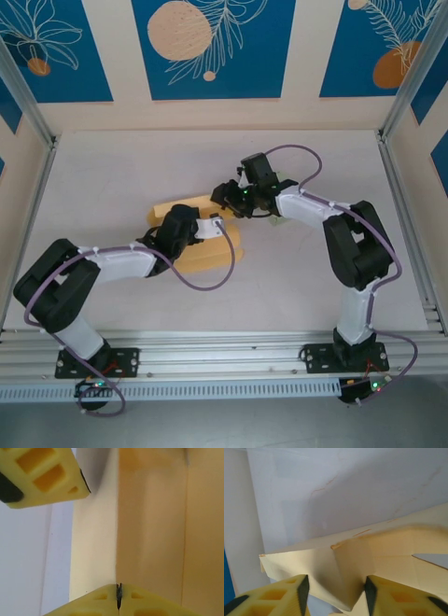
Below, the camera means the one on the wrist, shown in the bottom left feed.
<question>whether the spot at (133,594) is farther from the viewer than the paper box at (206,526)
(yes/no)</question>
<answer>no</answer>
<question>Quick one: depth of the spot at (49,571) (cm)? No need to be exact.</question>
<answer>Estimated at 49 cm.</answer>
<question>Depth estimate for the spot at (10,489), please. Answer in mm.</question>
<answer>61 mm, roughly.</answer>
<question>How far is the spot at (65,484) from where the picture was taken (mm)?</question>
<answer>It's 78 mm away.</answer>
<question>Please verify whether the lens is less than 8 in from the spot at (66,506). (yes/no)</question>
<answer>no</answer>
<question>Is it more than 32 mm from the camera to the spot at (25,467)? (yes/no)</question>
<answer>yes</answer>
